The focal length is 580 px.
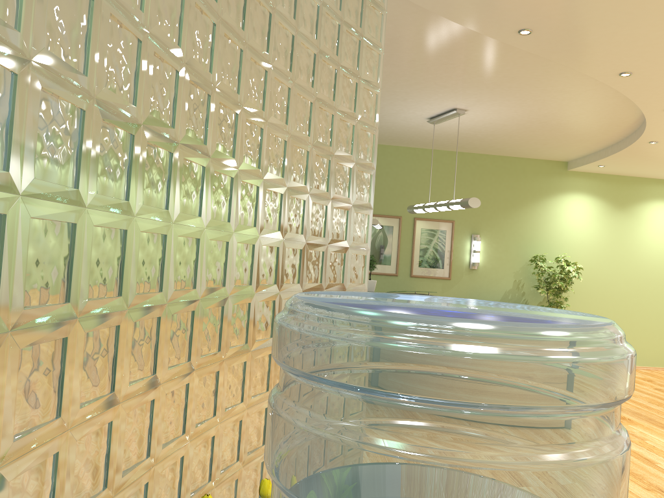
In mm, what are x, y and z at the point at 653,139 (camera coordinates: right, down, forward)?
(4115, -1397, 7350)

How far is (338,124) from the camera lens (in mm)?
2558

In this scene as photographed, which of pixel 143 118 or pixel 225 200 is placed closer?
pixel 143 118

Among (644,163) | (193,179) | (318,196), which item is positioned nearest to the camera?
(193,179)

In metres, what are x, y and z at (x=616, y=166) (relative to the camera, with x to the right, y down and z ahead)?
(4.59, -1.33, 9.25)

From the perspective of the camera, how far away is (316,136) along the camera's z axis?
2.39 metres

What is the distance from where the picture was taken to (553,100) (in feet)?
21.3

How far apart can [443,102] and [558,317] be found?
678 centimetres

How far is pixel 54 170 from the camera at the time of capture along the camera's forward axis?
0.93 m

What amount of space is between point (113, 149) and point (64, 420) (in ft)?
1.69

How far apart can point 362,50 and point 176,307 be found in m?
1.74

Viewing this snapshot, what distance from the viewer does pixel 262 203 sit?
2.01 m

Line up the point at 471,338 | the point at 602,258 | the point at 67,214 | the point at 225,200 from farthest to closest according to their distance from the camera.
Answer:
the point at 602,258
the point at 225,200
the point at 67,214
the point at 471,338

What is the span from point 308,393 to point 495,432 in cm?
14

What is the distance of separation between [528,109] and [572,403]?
7150mm

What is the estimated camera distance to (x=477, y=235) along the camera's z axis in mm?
9700

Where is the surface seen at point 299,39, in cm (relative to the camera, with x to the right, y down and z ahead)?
(-13, -80, 221)

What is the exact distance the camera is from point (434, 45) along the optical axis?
5.13 m

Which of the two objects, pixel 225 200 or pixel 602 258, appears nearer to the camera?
pixel 225 200

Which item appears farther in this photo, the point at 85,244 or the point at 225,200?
the point at 225,200

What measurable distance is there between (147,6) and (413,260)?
8.57m

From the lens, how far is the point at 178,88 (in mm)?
1412

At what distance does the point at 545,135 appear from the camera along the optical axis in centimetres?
817
